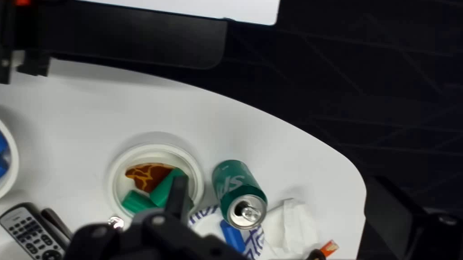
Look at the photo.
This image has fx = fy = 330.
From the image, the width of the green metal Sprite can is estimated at six centimetres.
